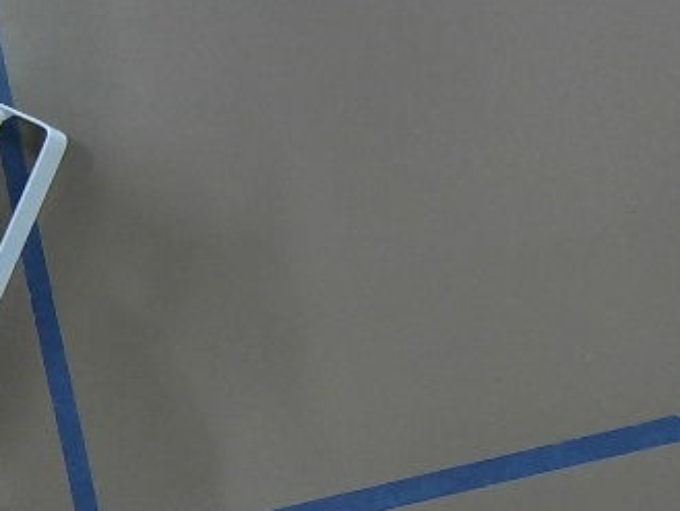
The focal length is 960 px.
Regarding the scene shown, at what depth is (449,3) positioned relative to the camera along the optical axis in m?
0.382

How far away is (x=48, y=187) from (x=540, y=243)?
20.3cm

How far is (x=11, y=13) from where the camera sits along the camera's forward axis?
0.424m

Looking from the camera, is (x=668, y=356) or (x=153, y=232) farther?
(x=153, y=232)

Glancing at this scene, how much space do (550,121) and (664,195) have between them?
51 mm

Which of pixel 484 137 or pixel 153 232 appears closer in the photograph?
pixel 484 137

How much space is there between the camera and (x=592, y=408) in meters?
0.350

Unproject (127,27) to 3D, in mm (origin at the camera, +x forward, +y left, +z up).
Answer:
(411, 87, 93)

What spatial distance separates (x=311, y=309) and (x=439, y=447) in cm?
7.4

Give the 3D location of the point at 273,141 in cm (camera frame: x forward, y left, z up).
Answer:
(39.1, 2.6, 4.5)

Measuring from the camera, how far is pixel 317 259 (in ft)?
1.249

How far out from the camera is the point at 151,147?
0.402 m

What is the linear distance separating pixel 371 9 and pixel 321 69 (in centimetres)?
3.1

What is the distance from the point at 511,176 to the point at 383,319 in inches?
2.91

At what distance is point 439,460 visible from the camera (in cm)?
36.1

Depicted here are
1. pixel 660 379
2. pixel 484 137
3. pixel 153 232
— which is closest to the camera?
pixel 660 379

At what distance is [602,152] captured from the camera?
36.2cm

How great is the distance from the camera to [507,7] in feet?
1.236

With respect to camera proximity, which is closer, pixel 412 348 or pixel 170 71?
pixel 412 348

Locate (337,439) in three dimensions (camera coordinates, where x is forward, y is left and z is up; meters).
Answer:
(0.370, 0.001, -0.071)

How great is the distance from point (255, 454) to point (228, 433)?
0.045 ft

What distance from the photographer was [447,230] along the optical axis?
37.1cm

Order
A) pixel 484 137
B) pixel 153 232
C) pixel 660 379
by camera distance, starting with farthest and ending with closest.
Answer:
pixel 153 232, pixel 484 137, pixel 660 379
